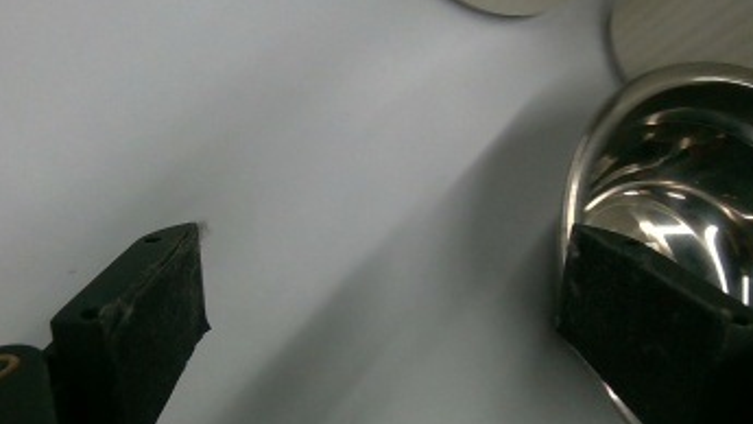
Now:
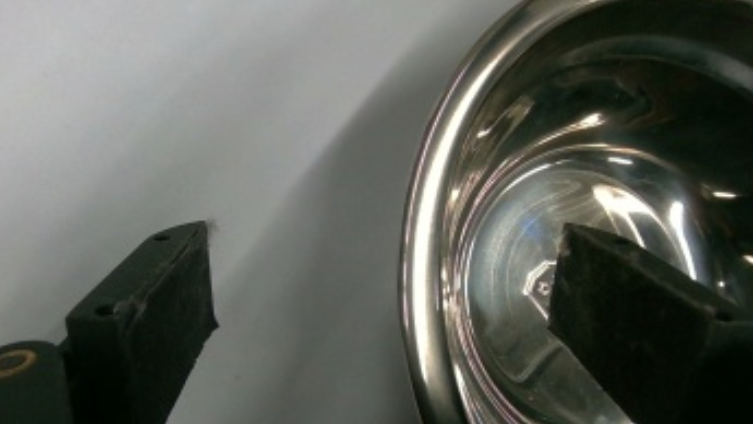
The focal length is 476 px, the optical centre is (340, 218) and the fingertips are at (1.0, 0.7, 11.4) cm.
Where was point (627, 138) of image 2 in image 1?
[680, 181]
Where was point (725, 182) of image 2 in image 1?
[751, 218]
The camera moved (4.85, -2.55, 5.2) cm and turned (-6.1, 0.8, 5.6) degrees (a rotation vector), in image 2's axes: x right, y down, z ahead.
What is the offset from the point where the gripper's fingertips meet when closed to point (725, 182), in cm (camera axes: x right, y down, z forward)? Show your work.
Match in image 1: (751, 218)
Lens distortion: small
With the camera's turn undone = (751, 218) rotated by (6.1, -0.8, -5.6) degrees = (739, 128)
Disparity in y = 128 - 182 = -54 px
Pixels from centre = 128 - 218 = -90 px
Depth = (focal length * move down - pixels from centre * move ahead) / disparity = (476 * (-2.55) - (-90) * 5.2) / (-54) = (-1213.8 - (-468)) / (-54) = -745.8 / (-54) = 13.8 cm
Right of the camera = (x - centre x) * depth / focal length = (725 - 340) * 13.8 / 476 = 11.2 cm
Down from the camera = (y - centre y) * depth / focal length = (182 - 218) * 13.8 / 476 = -1.0 cm
From the fingertips = (right, down, depth) - fingertips = (11.2, -1.0, 13.8) - (1.0, 0.7, 11.4) = (10.2, -1.7, 2.4) cm
Between the fingers? no
